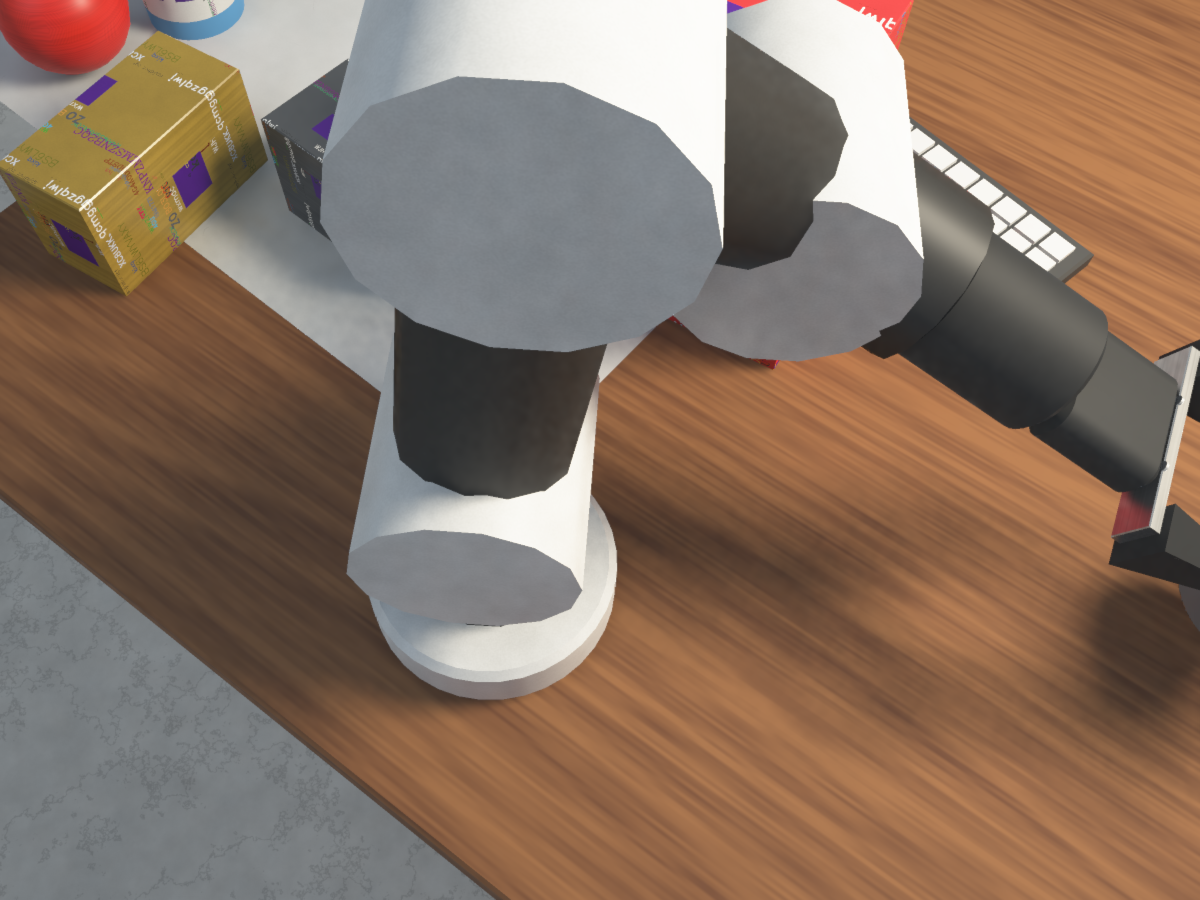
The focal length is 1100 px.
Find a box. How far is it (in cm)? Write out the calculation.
Position in the image: (137, 161)
Edges: (44, 244), (242, 80)
Span in the image = sqrt((242 - 44)^2 + (244 - 80)^2) = 257 px
Physical span: about 15.2 cm
Depth = focal length * physical span / span in the image = 1100 * 15.2 / 257 = 65.1 cm
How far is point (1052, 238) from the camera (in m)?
0.680
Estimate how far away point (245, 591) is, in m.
0.568
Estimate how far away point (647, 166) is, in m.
0.237
